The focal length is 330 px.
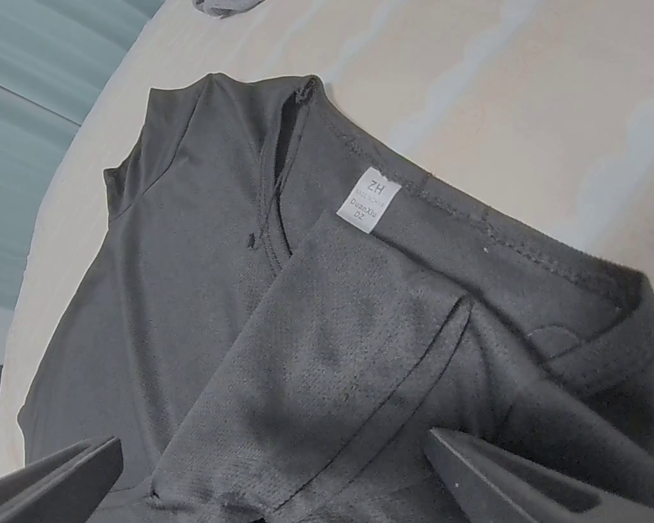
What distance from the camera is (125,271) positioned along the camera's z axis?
24.2 centimetres

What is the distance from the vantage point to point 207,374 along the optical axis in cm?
15.8

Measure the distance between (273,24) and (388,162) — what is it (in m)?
0.213

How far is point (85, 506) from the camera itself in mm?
57

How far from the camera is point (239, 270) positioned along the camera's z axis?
16.9cm

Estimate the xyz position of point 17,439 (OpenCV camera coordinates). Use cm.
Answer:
(-55.6, 33.1, 39.1)

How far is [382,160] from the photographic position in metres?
0.141

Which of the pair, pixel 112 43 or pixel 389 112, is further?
pixel 112 43

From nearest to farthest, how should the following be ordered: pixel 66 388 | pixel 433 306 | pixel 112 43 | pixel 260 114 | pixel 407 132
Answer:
pixel 433 306, pixel 407 132, pixel 260 114, pixel 66 388, pixel 112 43

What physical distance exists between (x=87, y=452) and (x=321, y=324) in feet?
0.296

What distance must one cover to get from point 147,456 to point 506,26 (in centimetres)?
29.9

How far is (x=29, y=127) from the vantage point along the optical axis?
1097 mm

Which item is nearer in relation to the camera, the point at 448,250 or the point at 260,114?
the point at 448,250

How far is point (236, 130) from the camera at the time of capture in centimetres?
20.8

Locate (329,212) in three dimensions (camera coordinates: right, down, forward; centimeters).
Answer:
(0.1, -2.1, 14.3)

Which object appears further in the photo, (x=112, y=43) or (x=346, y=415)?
(x=112, y=43)

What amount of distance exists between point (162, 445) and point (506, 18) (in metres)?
0.282

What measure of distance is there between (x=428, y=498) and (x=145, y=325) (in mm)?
200

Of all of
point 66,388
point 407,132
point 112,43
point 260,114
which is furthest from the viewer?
point 112,43

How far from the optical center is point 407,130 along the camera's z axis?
142mm

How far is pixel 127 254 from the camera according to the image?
252mm

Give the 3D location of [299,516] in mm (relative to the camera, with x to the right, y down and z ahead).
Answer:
(-7, 94, 102)

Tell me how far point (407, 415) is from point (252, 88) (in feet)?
0.712
